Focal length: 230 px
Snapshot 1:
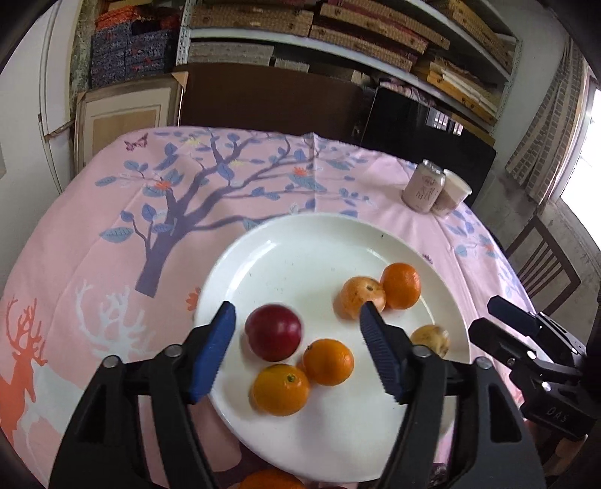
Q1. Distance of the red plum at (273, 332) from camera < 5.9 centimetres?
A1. No.

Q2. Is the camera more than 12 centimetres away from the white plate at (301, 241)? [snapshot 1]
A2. Yes.

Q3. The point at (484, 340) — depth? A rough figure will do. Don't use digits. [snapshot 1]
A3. Ten centimetres.

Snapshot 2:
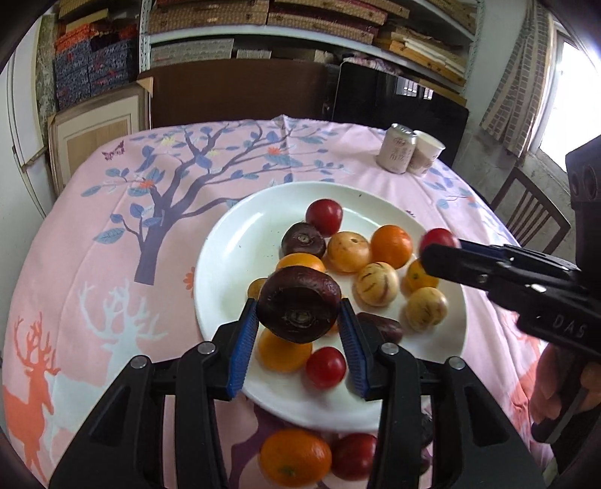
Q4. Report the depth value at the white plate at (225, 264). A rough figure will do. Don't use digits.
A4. Twenty centimetres.

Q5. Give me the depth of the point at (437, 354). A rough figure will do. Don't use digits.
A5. Sixteen centimetres.

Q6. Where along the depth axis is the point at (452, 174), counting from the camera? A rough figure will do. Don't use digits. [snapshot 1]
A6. Thirty-nine centimetres.

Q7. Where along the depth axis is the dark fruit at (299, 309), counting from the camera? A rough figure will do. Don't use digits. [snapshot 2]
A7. Eleven centimetres.

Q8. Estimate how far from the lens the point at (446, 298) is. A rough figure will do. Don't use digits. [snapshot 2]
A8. Twenty centimetres.

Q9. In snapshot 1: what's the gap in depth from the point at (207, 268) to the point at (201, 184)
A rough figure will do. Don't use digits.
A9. Nine centimetres.

